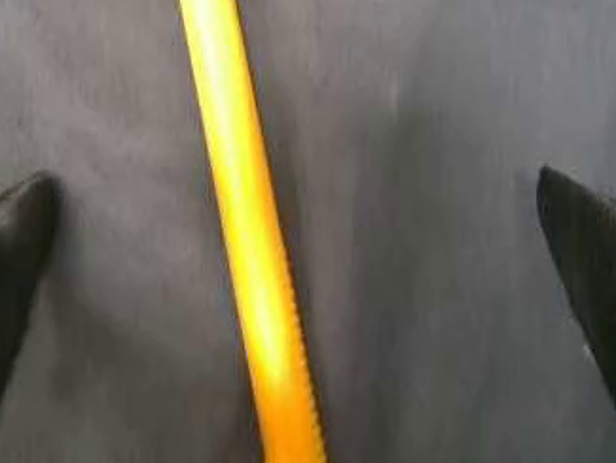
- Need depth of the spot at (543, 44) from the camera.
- 14.2 cm
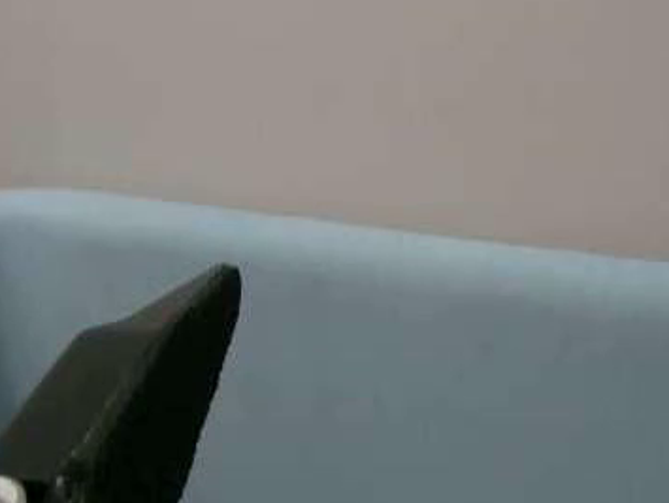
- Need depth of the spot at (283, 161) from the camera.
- 93.9 cm
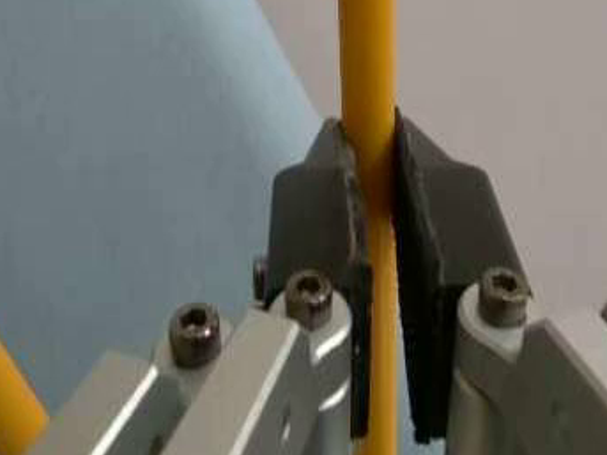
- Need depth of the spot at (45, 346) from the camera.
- 46.8 cm
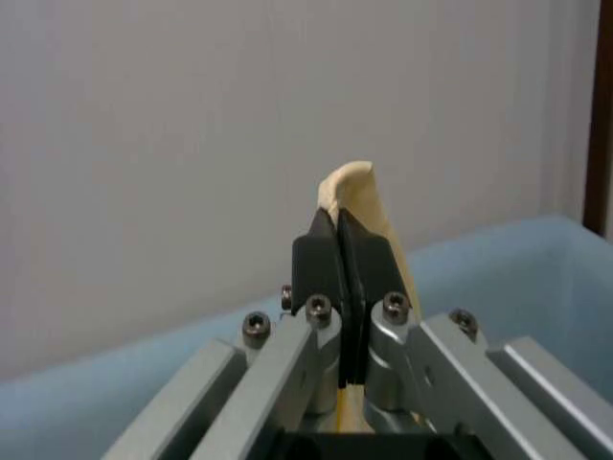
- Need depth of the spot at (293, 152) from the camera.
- 62.5 cm
